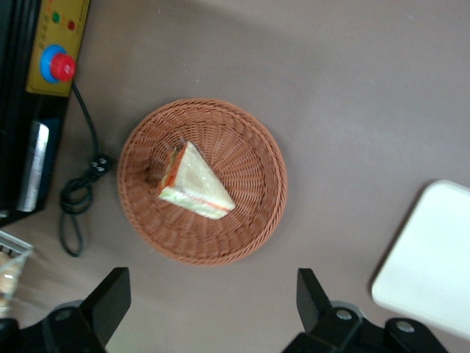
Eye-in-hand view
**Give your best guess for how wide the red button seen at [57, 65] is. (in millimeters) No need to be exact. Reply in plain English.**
Something like 37 millimeters.

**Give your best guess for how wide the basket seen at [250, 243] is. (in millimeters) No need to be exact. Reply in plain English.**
Something like 291 millimeters.

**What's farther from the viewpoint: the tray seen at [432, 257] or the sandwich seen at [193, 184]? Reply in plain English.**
I think the tray.

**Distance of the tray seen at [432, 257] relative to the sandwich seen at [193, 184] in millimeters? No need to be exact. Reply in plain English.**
I'd say 475 millimeters.

